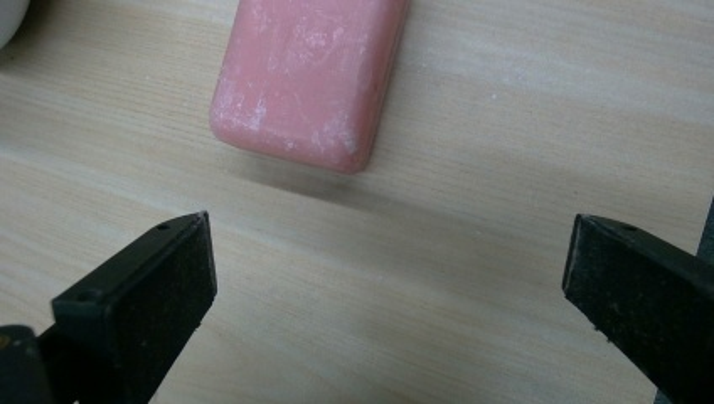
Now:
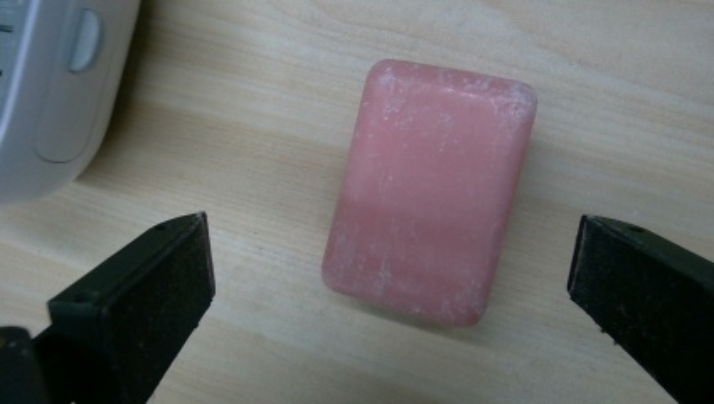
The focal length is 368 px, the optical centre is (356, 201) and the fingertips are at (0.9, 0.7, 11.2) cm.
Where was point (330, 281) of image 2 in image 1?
[214, 123]
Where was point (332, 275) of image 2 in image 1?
[215, 116]
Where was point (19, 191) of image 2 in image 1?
out of view
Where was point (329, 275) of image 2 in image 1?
[212, 117]
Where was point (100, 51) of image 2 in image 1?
out of view
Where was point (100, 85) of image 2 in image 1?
out of view
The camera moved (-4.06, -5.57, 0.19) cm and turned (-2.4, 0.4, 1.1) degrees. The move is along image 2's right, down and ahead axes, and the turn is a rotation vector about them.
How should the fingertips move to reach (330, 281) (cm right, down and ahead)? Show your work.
In image 1: (214, 123)
Lens distortion: small
With the camera's turn undone = (214, 123) rotated by (2.4, -0.4, -1.1) degrees = (208, 109)
Disparity in y = 109 - 281 = -172 px
Pixels from centre = 109 - 201 = -92 px
Depth = (focal length * move down - pixels from centre * move ahead) / disparity = (368 * (-5.57) - (-92) * 0.19) / (-172) = (-2049.76 - (-17.48)) / (-172) = -2032.28 / (-172) = 11.8 cm
Right of the camera = (x - centre x) * depth / focal length = (330 - 356) * 11.8 / 368 = -0.8 cm
Down from the camera = (y - centre y) * depth / focal length = (281 - 201) * 11.8 / 368 = 2.6 cm
From the fingertips = (right, down, depth) - fingertips = (-0.8, 2.6, 11.8) - (0.9, 0.7, 11.2) = (-1.7, 1.9, 0.6) cm
Between the fingers? no
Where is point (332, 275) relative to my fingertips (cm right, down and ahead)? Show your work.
In image 1: (215, 116)
Lens distortion: small
With the camera's turn undone = (215, 116) rotated by (2.4, -0.4, -1.1) degrees = (209, 102)
Disparity in y = 102 - 275 = -173 px
Pixels from centre = 102 - 201 = -99 px
Depth = (focal length * move down - pixels from centre * move ahead) / disparity = (368 * (-5.57) - (-99) * 0.19) / (-173) = (-2049.76 - (-18.81)) / (-173) = -2030.95 / (-173) = 11.7 cm
Right of the camera = (x - centre x) * depth / focal length = (332 - 356) * 11.7 / 368 = -0.8 cm
Down from the camera = (y - centre y) * depth / focal length = (275 - 201) * 11.7 / 368 = 2.4 cm
From the fingertips = (right, down, depth) - fingertips = (-0.8, 2.4, 11.7) - (0.9, 0.7, 11.2) = (-1.7, 1.7, 0.5) cm
Between the fingers? maybe
